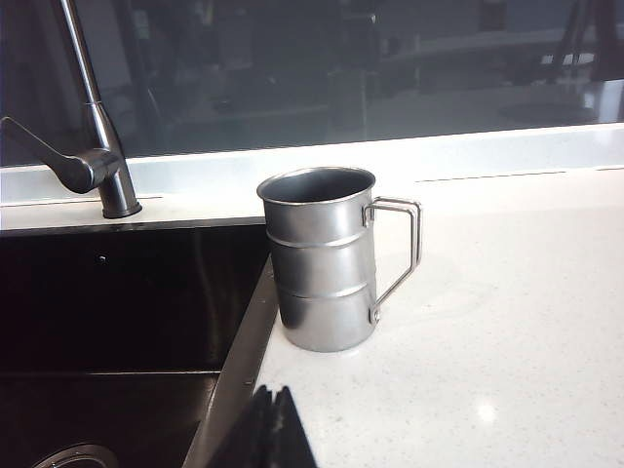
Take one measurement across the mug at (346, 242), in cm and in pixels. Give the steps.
Physical size ≈ 12.0 cm
Edges: (332, 166), (365, 340)
Size in the image = √((365 − 332)² + (340 − 166)²) = 177 px
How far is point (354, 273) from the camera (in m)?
0.272
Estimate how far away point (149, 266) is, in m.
0.529
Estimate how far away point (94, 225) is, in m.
0.547
